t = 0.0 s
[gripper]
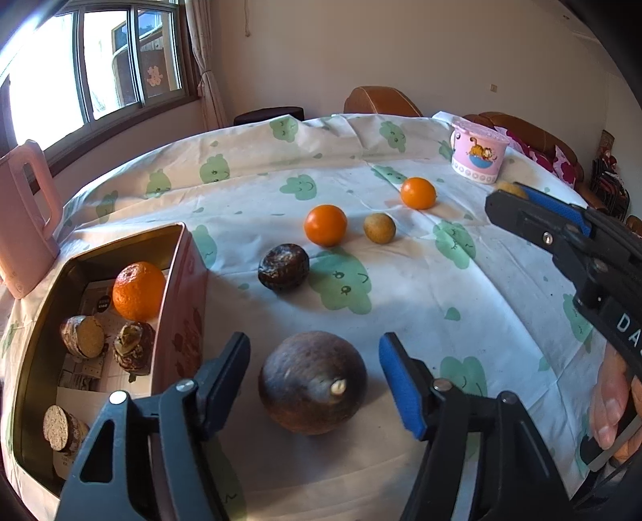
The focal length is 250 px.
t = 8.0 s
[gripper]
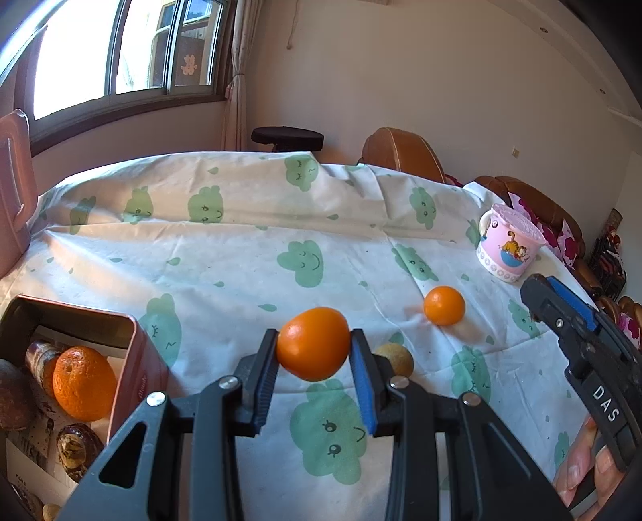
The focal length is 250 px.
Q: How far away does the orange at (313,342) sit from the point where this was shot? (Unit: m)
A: ~0.102 m
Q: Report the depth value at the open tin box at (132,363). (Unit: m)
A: ~0.087 m
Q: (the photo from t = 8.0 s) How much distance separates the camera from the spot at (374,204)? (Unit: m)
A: ~0.292 m
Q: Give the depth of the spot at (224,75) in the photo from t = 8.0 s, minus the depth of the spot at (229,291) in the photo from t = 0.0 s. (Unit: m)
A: 1.305 m
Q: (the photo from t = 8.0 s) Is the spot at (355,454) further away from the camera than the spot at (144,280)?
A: no
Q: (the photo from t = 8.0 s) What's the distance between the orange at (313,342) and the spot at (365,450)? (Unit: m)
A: ~0.078 m
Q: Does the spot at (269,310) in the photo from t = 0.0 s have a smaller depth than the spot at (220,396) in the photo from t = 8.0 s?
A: no
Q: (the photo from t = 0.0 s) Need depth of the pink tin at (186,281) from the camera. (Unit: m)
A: ~0.140 m
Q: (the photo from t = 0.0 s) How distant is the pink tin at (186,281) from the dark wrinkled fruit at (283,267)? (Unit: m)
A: ~0.064 m
